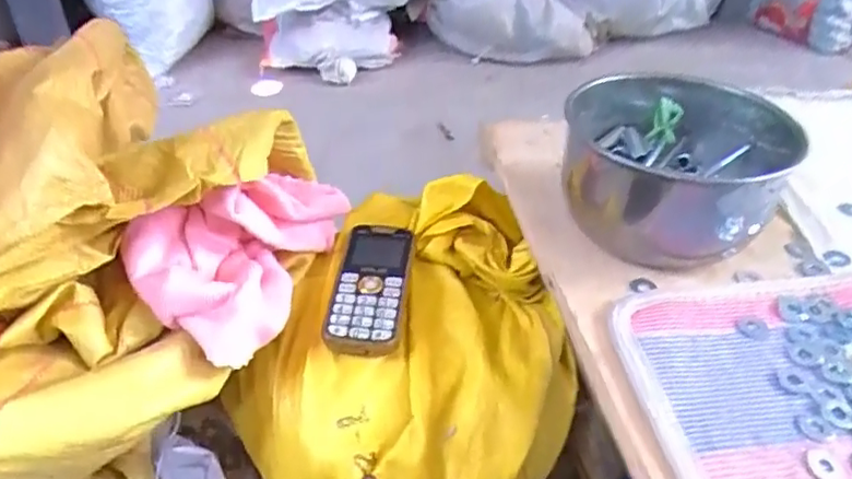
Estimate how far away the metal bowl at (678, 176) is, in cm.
50.2
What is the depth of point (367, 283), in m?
0.502
